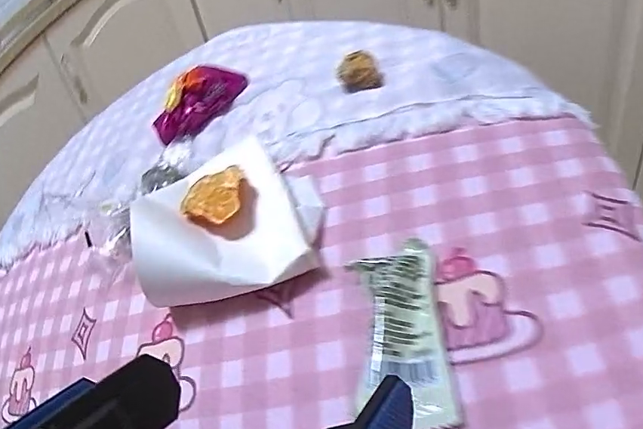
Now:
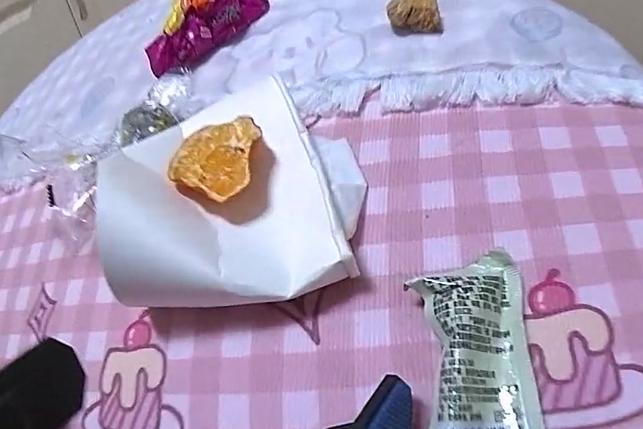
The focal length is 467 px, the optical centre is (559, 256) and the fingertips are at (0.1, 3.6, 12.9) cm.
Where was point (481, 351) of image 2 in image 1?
[400, 307]
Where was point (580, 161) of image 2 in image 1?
[485, 167]
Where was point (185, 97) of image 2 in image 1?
[188, 158]
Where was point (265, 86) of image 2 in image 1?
[247, 143]
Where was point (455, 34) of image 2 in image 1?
[392, 85]
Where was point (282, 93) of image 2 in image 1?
[261, 147]
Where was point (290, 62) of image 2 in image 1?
[267, 124]
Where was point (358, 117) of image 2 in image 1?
[319, 159]
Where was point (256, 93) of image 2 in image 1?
[241, 149]
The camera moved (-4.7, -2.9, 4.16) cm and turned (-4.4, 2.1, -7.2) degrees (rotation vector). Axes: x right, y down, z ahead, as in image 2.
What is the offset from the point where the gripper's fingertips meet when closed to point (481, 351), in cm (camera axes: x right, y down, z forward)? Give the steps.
Same point in image 1: (400, 307)
Lens distortion: small
Corrected for the turn = (400, 307) rotated by (4.4, -2.1, 7.2) degrees = (378, 250)
Parallax in x = 378 - 481 = -103 px
Pixels from centre = 378 - 559 = -181 px
Depth = (focal length * move right - pixels from centre * move ahead) / parallax = (467 * (-4.7) - (-181) * 4.16) / (-103) = (-2194.9 - (-752.96)) / (-103) = -1441.94 / (-103) = 14.0 cm
Right of the camera = (x - centre x) * depth / focal length = (481 - 559) * 14.0 / 467 = -2.3 cm
Down from the camera = (y - centre y) * depth / focal length = (351 - 256) * 14.0 / 467 = 2.8 cm
From the fingertips = (right, down, depth) - fingertips = (-2.3, 2.8, 14.0) - (0.1, 3.6, 12.9) = (-2.4, -0.8, 1.1) cm
Is that point where the fingertips would close? maybe
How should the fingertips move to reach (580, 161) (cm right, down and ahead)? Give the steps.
Same point in image 1: (485, 167)
Lens distortion: small
Corrected for the turn = (485, 167) rotated by (4.4, -2.1, 7.2) degrees = (480, 119)
Parallax in x = 480 - 580 = -100 px
Pixels from centre = 480 - 559 = -79 px
Depth = (focal length * move right - pixels from centre * move ahead) / parallax = (467 * (-4.7) - (-79) * 4.16) / (-100) = (-2194.9 - (-328.64)) / (-100) = -1866.26 / (-100) = 18.7 cm
Right of the camera = (x - centre x) * depth / focal length = (580 - 559) * 18.7 / 467 = 0.8 cm
Down from the camera = (y - centre y) * depth / focal length = (161 - 256) * 18.7 / 467 = -3.8 cm
From the fingertips = (right, down, depth) - fingertips = (0.8, -3.8, 18.7) - (0.1, 3.6, 12.9) = (0.7, -7.4, 5.8) cm
Is that point where the fingertips would close? no
